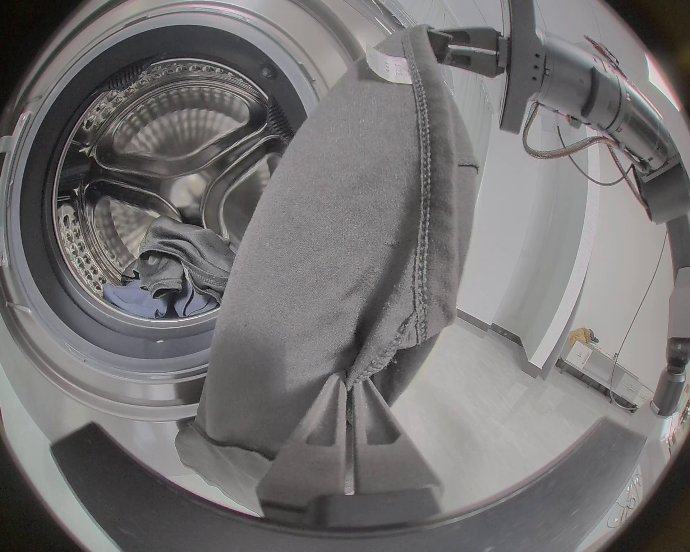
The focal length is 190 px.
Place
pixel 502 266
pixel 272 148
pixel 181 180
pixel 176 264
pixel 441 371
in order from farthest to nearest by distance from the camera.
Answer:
pixel 502 266, pixel 441 371, pixel 272 148, pixel 181 180, pixel 176 264

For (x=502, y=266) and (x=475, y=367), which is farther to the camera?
(x=502, y=266)

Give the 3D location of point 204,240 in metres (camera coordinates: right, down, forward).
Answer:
(-0.182, -0.045, 0.207)

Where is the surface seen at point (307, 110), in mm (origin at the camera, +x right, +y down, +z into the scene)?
(-31, -141, 126)

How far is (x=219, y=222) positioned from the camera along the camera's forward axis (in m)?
0.335

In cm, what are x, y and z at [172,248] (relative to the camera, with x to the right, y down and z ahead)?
(-21.9, -3.3, 18.4)

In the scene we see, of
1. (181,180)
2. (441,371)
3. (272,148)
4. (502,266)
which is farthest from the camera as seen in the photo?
(502,266)

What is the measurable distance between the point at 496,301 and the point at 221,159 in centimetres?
243.9

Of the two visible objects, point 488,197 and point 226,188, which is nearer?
point 226,188

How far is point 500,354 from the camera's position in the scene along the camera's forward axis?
4.162 ft

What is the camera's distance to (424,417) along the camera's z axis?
0.522 metres

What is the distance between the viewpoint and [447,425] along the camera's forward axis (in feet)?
1.620

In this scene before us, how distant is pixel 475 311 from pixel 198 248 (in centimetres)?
239.1

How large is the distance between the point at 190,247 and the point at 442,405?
0.893 metres

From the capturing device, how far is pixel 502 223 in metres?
1.665

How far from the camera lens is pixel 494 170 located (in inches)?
65.62

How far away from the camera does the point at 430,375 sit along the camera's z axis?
30.96 inches

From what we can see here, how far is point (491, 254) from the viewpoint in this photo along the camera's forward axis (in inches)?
68.94

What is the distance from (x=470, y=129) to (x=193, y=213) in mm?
2251

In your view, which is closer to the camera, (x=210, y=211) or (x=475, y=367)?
(x=210, y=211)

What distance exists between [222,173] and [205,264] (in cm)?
23.9

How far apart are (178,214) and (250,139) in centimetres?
22.0

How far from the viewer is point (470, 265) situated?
1.898 metres
